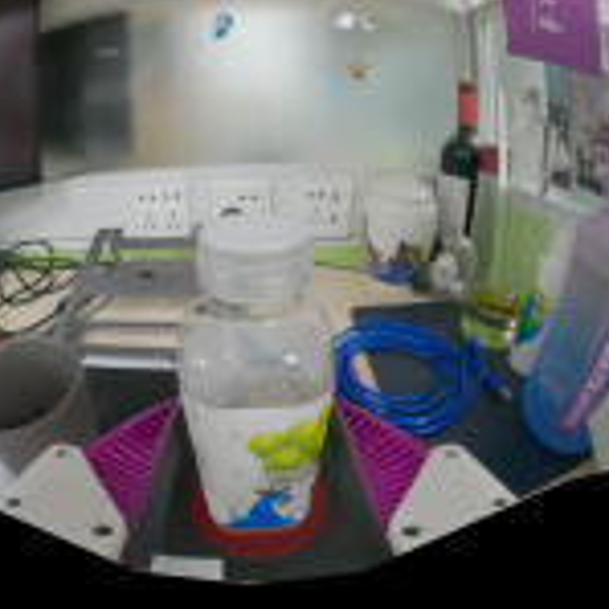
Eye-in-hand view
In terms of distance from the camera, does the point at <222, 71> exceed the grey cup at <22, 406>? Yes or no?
Yes.
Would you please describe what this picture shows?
A clear plastic bottle with a white lid stands between purple gripper fingers on a cluttered desk, with a laptop stand, a cup, a coiled cable and other bottles around it.
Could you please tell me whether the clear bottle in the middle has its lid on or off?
The lid is on.
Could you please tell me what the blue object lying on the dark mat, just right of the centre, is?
A coiled blue cable
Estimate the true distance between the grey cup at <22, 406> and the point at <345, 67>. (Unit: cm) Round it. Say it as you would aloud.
Fifty-four centimetres.
